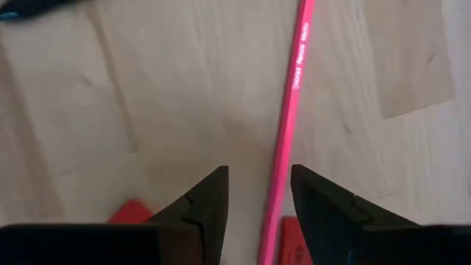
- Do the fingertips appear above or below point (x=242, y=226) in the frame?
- Above
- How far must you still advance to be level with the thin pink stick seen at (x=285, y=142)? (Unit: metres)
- 0.029 metres
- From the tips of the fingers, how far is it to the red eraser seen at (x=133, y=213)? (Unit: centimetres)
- 7.4 centimetres
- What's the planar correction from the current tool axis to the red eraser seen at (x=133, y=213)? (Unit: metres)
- Left by 0.066 metres, down by 0.030 metres
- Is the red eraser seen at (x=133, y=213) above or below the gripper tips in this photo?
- Below
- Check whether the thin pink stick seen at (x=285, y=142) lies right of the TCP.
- Yes
